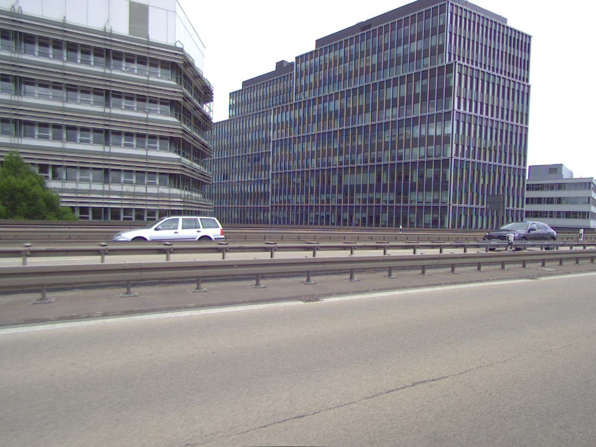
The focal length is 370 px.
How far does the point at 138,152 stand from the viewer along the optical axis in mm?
42097

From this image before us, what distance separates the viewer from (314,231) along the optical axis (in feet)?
85.0

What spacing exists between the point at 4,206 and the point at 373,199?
66746 millimetres

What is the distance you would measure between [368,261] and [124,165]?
39.3 m

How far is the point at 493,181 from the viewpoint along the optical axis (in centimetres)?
7528

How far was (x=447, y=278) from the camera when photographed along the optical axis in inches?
398

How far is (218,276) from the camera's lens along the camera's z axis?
8237 millimetres

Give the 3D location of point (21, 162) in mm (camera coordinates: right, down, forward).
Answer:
(-19302, -4056, 25088)

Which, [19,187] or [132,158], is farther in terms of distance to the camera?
[132,158]

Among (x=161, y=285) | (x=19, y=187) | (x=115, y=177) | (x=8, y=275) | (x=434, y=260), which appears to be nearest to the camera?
(x=8, y=275)

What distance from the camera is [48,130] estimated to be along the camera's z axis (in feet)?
129

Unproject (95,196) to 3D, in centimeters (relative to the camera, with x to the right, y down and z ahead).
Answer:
(-2255, -291, 4011)

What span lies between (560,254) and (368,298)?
13.7m

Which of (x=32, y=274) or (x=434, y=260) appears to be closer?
(x=32, y=274)

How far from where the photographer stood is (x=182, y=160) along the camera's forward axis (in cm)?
4548

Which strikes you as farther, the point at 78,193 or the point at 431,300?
the point at 78,193

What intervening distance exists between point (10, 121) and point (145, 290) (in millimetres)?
42529

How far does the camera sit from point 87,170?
134 ft

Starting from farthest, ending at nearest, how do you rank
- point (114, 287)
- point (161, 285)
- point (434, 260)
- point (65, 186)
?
point (65, 186), point (434, 260), point (161, 285), point (114, 287)

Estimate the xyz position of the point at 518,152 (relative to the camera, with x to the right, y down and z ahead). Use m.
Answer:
(46.68, -14.50, 79.07)

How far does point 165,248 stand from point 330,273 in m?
4.14

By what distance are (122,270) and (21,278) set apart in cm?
146

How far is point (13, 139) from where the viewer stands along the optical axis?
3782 centimetres
